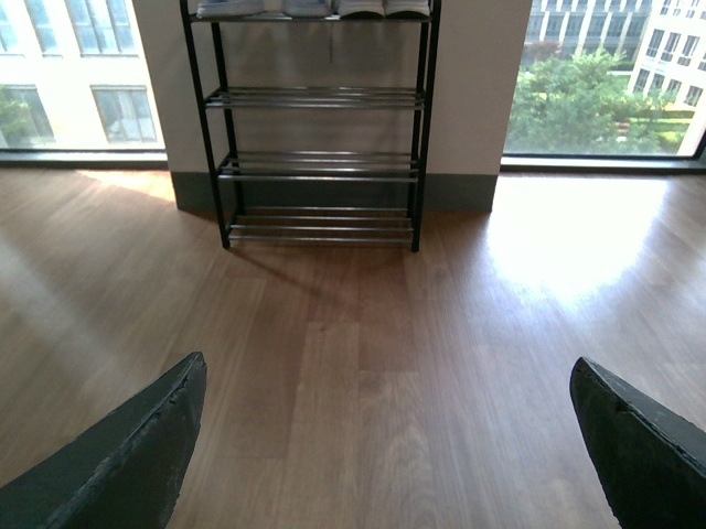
distance camera the surface at (x=82, y=171) About 154.6 centimeters.
camera to the surface at (x=281, y=369) distance pls The camera is 77.8 centimeters from the surface at (x=281, y=369).
Between the surface at (x=281, y=369) and the surface at (x=218, y=42), what's the distance? Just about 79.8 centimeters.
what depth is the surface at (x=220, y=482) at 60.8 centimeters, roughly.
Could you check if the surface at (x=218, y=42) is closer to the camera than 60 centimeters? no
